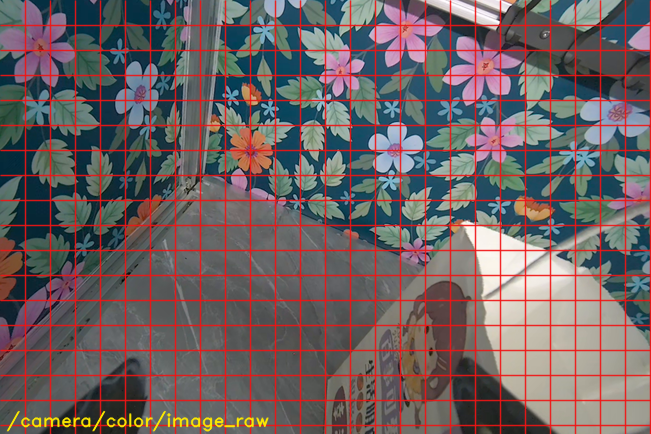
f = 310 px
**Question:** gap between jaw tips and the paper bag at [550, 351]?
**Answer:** 253 mm

